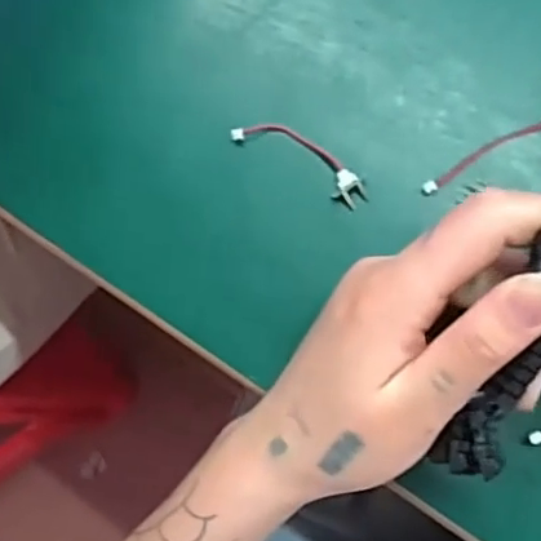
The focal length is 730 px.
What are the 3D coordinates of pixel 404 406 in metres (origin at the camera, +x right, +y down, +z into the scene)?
(0.042, 0.044, 0.236)

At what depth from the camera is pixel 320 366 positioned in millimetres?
253

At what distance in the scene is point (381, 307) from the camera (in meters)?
0.236

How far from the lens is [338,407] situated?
9.61 inches

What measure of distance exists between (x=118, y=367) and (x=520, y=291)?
876 mm

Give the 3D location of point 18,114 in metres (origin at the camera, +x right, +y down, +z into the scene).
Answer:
(-0.154, -0.094, 0.450)

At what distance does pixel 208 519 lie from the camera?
27.3 cm

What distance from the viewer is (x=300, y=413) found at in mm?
257

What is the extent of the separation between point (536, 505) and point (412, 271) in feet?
0.431

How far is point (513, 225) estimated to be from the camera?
231mm

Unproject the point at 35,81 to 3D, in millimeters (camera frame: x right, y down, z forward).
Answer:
(-143, -113, 450)

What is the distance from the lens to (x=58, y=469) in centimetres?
109.7

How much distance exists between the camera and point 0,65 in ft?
1.429

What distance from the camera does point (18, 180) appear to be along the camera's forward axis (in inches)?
18.21
